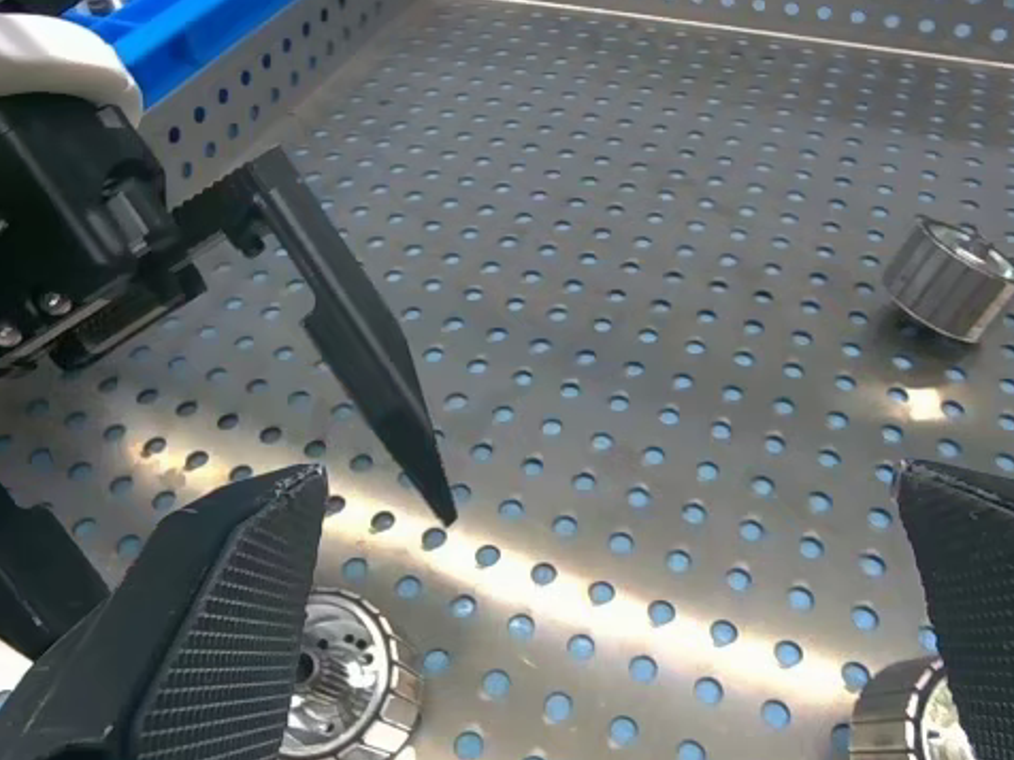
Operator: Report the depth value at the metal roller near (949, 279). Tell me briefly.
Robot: Depth: 259 millimetres.
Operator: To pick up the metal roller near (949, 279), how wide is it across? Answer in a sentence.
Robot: My estimate is 36 millimetres.
